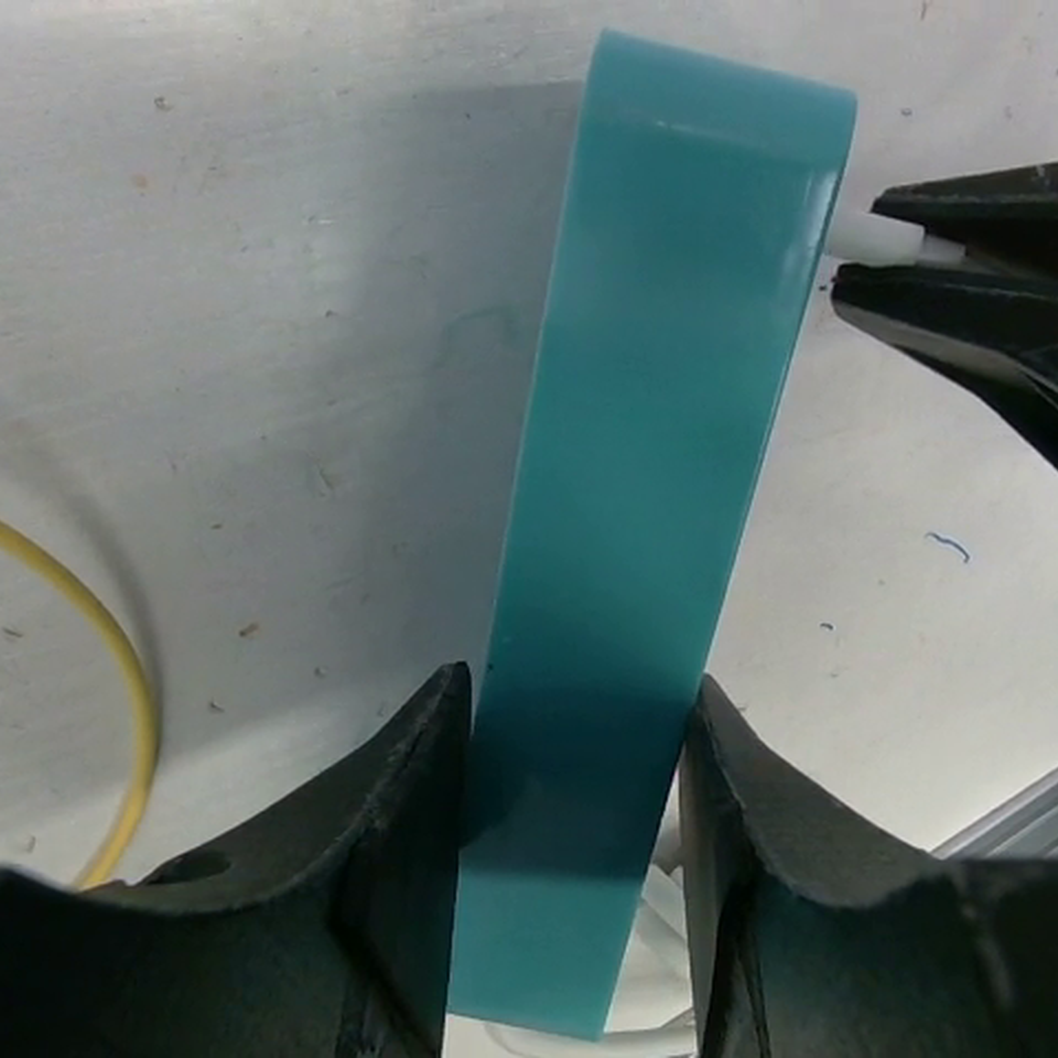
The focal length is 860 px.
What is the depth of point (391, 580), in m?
0.156
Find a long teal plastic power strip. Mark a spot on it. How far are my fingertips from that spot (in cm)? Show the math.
Where the fingertips would meet: pixel (579, 678), depth ≈ 14.8 cm
Long teal plastic power strip: pixel (708, 159), depth ≈ 9.4 cm
Ahead = object depth - fingertip depth = 9.4 - 14.8 = -5.4 cm
Right of the fingertips ≈ 1.7 cm
Down from the fingertips ≈ -6.6 cm
Distance = √(ahead² + right² + down²) = √((-5.4)² + 1.7² + (-6.6)²) = 8.7 cm
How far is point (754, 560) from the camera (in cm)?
20.1
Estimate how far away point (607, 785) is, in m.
0.127
